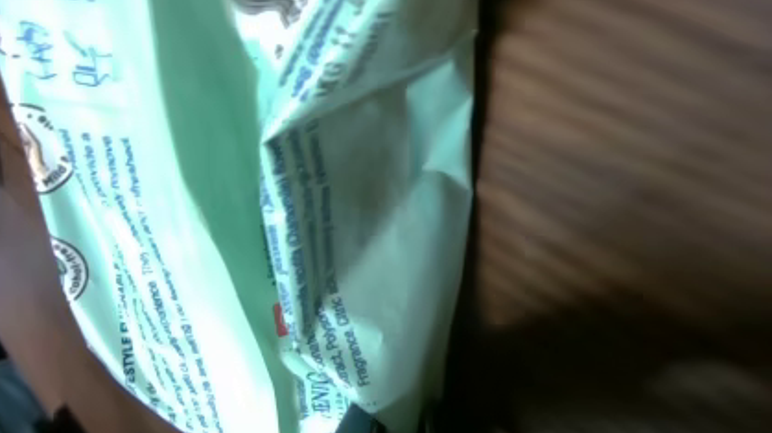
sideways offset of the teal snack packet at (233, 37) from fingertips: 2.2 centimetres left
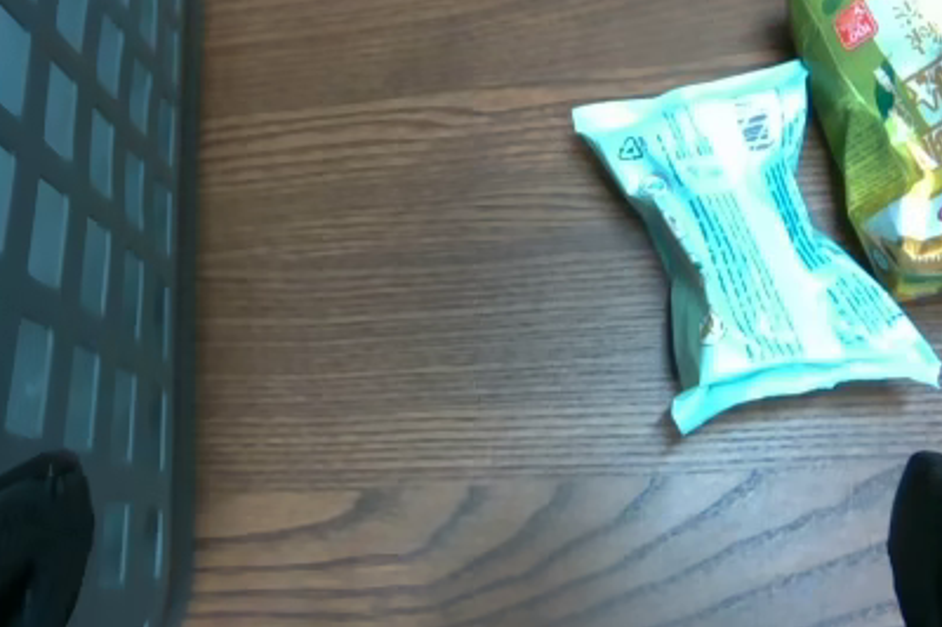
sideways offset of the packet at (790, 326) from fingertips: 9.7 centimetres right
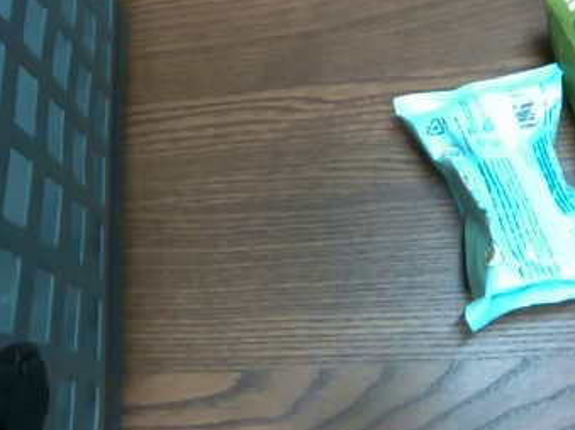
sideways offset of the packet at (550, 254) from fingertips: 9.7 centimetres right
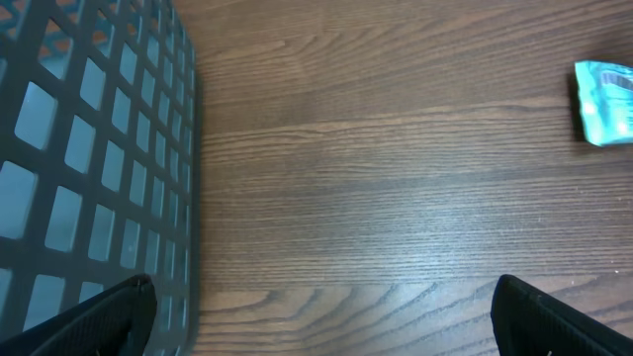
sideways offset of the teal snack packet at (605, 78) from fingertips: 24.9 centimetres right
